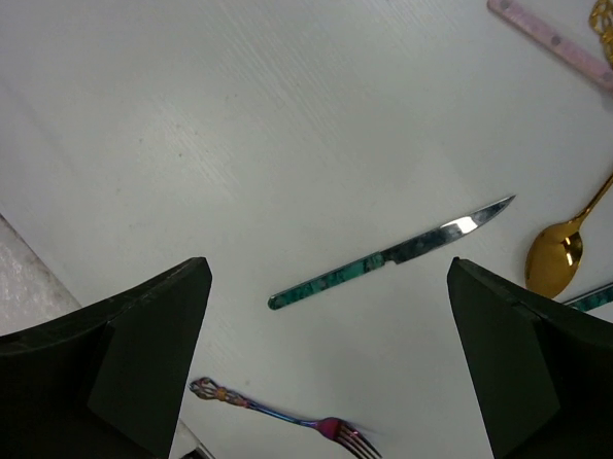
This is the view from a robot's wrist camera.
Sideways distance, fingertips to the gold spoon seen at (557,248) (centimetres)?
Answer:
18.1 cm right
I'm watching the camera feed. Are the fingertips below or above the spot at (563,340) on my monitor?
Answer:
above
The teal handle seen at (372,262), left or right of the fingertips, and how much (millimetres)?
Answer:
40 mm right
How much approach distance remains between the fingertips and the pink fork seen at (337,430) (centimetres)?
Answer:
about 1.6 cm
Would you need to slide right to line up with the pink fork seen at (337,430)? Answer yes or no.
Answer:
yes
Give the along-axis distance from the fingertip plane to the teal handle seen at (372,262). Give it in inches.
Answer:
about 4.6 in
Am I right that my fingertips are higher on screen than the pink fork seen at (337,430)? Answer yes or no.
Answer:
yes
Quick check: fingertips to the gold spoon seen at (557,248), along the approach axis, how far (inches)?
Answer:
about 4.1 in
